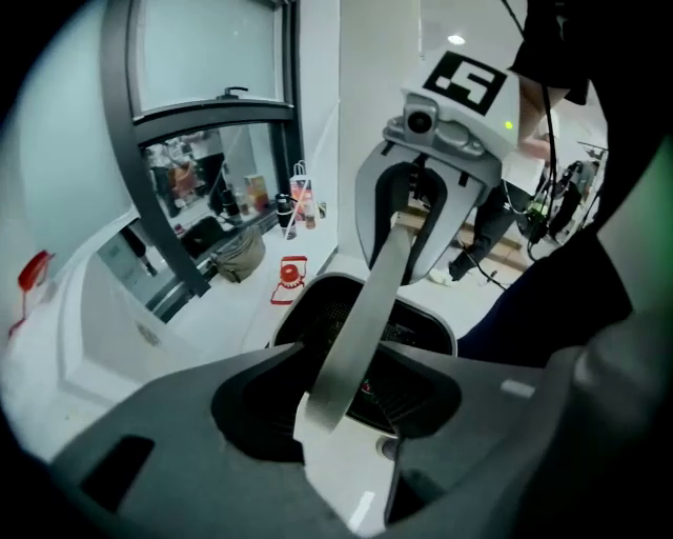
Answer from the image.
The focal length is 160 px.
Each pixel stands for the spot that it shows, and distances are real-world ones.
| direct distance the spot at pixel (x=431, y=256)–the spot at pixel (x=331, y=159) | 104.9cm |
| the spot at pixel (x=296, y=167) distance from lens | 100.8cm |
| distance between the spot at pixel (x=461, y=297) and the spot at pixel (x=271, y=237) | 141.7cm |
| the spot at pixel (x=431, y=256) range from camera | 10.6cm |
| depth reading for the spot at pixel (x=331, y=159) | 90.8cm |
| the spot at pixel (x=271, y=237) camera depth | 89.6cm |
